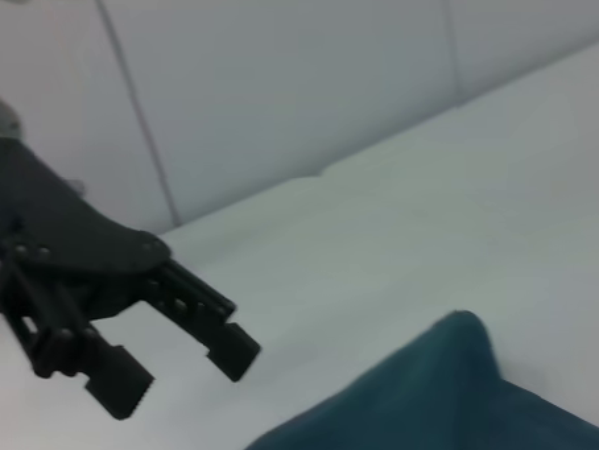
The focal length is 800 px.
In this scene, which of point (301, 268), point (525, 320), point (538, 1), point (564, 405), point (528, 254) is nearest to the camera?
point (564, 405)

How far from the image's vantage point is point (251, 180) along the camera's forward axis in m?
0.890

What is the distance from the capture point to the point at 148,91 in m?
0.815

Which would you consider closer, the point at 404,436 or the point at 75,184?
the point at 404,436

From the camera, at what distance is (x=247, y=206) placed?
0.849 m

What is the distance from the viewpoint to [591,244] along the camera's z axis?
1.919ft

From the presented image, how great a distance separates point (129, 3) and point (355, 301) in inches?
15.26

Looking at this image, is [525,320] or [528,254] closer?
[525,320]

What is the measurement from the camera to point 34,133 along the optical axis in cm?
77.8

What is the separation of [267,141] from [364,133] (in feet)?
0.406

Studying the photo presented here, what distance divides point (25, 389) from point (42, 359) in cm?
31.1

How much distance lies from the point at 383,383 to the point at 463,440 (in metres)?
0.069

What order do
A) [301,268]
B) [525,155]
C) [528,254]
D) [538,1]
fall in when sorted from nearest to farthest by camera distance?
[528,254] < [301,268] < [525,155] < [538,1]

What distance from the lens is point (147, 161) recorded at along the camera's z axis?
835mm

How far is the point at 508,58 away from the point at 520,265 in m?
0.480

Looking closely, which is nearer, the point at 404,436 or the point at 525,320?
the point at 404,436

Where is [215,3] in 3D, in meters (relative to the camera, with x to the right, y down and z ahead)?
(-0.085, -0.224, 0.818)

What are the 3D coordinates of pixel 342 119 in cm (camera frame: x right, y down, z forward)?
(4.9, -12.1, 91.8)

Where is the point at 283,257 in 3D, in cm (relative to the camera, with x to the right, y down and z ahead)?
(-1.5, 2.9, 70.8)

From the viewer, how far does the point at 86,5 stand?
2.515ft

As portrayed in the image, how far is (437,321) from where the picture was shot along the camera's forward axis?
20.94 inches

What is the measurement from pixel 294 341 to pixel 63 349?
26.2 centimetres

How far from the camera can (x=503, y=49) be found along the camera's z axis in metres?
0.985
